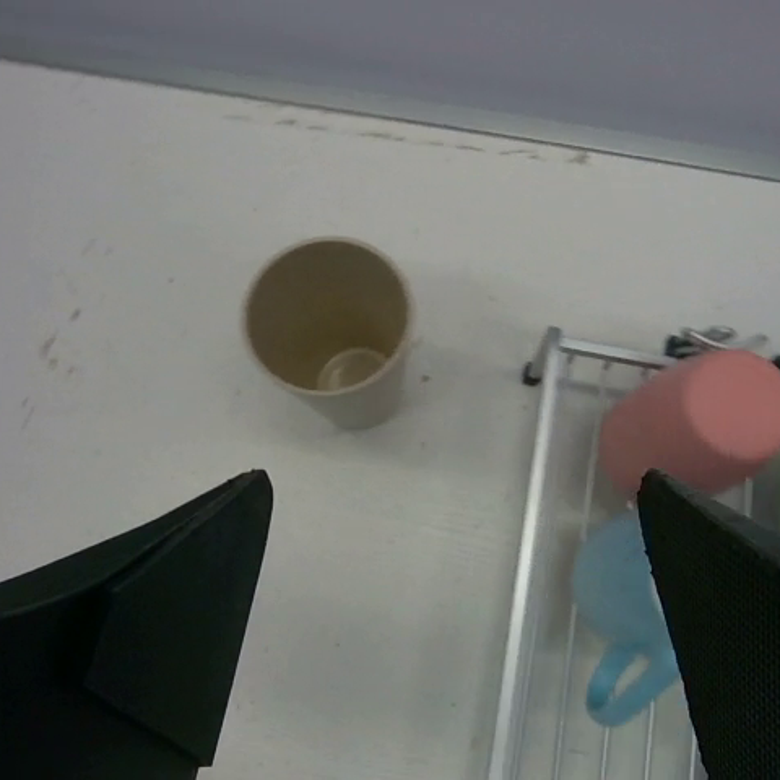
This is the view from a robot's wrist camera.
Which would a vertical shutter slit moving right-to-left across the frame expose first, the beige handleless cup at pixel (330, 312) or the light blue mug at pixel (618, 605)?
the light blue mug

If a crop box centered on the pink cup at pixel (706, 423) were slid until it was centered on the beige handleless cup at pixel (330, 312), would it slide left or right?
left

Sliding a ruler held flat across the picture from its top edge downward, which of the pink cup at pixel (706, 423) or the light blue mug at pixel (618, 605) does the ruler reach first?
the pink cup

